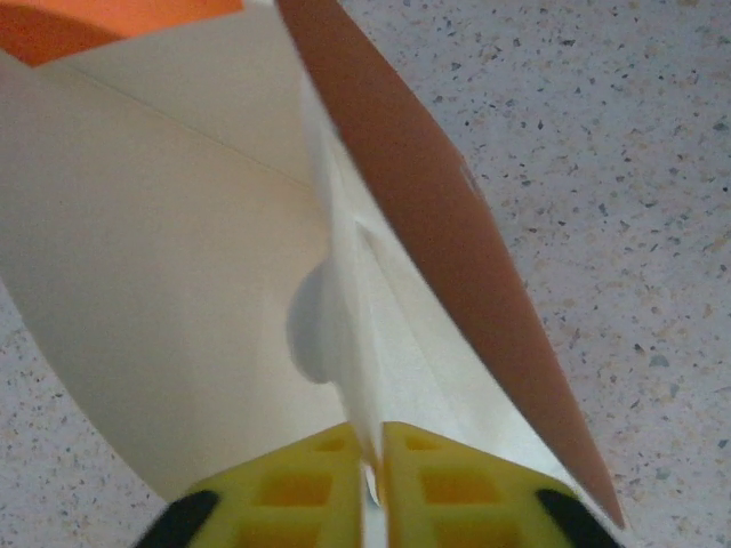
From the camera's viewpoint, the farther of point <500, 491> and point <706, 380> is point <706, 380>.
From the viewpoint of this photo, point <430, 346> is 15.2 cm away.
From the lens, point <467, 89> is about 17.1 cm away.
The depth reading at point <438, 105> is 17.4 cm.
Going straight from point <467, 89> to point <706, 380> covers 13.0 cm.
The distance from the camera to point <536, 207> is 16.0 cm.
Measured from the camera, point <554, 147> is 16.1 cm away.
